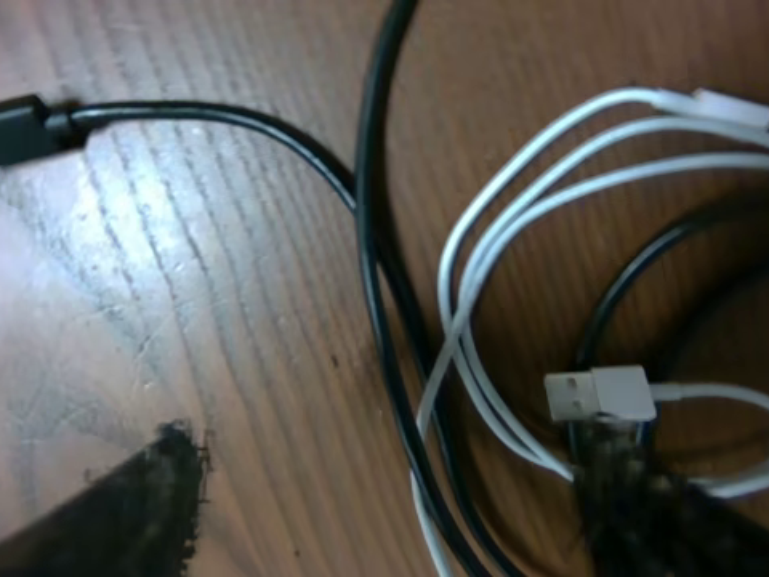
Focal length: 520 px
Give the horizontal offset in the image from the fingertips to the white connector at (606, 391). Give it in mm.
About 60 mm right, I think.
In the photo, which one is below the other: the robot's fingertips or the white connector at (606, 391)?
In the photo, the robot's fingertips are below the white connector at (606, 391).
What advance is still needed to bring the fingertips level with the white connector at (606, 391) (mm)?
Something like 40 mm.
